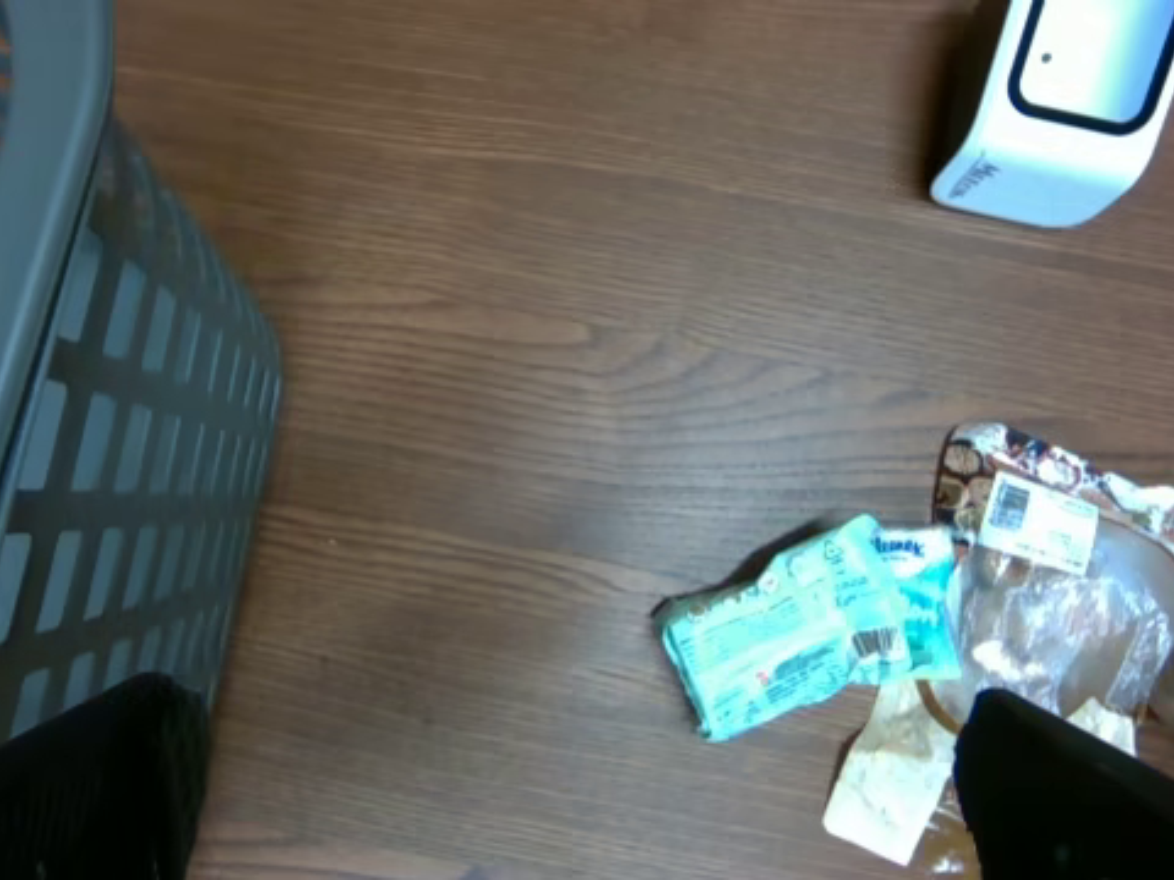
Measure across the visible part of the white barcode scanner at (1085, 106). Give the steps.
True span ≈ 8.7 cm
Endpoints: (988, 72), (1159, 133)
Span in pixels = sqrt((1159 - 988)^2 + (133 - 72)^2) = 182 px
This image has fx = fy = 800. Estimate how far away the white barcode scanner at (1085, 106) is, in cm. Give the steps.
Depth = focal length * true span / span in pixels = 800 * 8.7 / 182 = 38.2 cm
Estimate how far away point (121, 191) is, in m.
0.20
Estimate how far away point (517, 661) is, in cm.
40.9
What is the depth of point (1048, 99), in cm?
37.7
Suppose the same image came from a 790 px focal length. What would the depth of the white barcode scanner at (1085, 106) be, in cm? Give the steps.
Depth = focal length * true span / span in pixels = 790 * 8.7 / 182 = 37.8 cm
